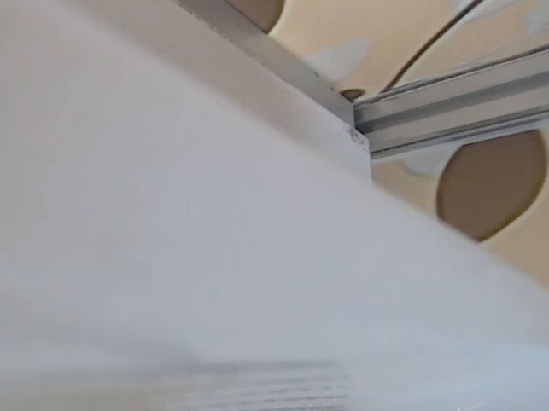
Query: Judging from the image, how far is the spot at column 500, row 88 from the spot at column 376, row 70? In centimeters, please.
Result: About 7.5 cm.
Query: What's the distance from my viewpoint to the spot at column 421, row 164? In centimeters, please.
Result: That's 46.1 cm.
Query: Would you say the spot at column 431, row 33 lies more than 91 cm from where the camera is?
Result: No
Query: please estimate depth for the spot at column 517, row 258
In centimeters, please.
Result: I'd say 42.3 cm.
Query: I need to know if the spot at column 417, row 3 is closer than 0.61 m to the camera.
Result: Yes
